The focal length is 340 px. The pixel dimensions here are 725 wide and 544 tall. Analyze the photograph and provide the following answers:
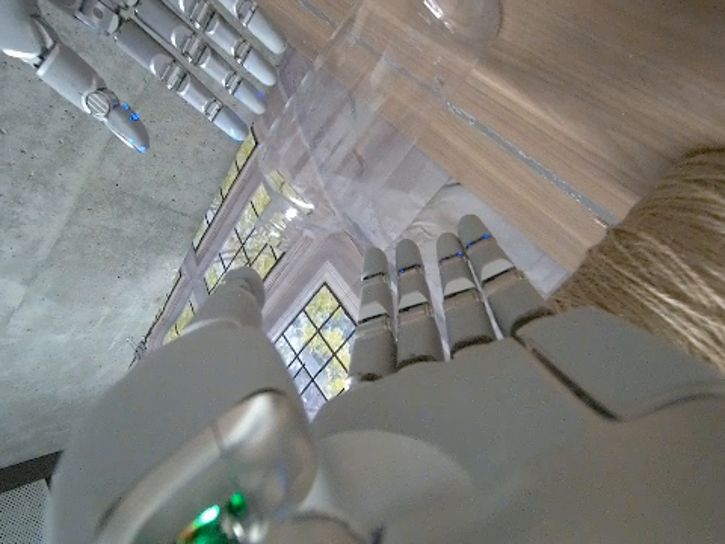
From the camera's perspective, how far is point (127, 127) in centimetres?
21.8

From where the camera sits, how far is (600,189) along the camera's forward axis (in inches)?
9.55

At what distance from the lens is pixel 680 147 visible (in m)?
0.157

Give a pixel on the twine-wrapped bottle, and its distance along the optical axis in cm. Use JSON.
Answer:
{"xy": [719, 251], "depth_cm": 12.4}

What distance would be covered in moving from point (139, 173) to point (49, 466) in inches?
43.57

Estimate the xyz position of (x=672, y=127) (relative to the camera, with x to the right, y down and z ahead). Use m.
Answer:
(0.140, -0.059, 0.151)

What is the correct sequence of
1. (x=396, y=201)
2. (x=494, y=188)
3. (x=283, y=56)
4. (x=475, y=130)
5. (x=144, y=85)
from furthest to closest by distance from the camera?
(x=283, y=56) > (x=144, y=85) > (x=396, y=201) > (x=494, y=188) > (x=475, y=130)

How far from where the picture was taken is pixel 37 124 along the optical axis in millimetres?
651

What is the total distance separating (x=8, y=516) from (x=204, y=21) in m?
1.578

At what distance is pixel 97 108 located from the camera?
0.209 metres

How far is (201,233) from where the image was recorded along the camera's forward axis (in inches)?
34.07

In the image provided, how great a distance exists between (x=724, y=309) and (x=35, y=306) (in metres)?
1.220

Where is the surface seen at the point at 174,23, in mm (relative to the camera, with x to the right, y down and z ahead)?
(-128, -156, 236)

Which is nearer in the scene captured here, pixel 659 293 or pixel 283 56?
pixel 659 293

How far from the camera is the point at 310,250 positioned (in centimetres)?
68.9

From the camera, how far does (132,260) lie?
0.964 metres

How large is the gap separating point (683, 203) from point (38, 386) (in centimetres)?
145.8

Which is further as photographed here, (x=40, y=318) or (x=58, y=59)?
(x=40, y=318)
